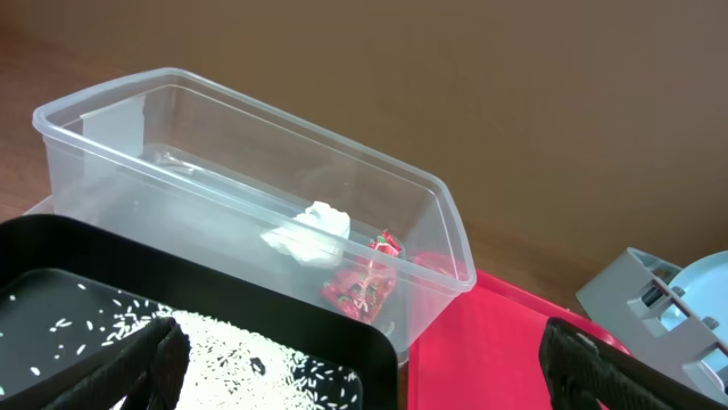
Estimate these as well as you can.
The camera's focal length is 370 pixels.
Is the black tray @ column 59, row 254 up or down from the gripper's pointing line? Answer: down
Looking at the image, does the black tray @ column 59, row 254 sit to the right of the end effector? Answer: no
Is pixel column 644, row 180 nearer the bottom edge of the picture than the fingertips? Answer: no
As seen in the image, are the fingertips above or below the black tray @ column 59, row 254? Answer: below
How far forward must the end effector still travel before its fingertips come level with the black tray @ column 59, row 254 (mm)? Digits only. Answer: 142
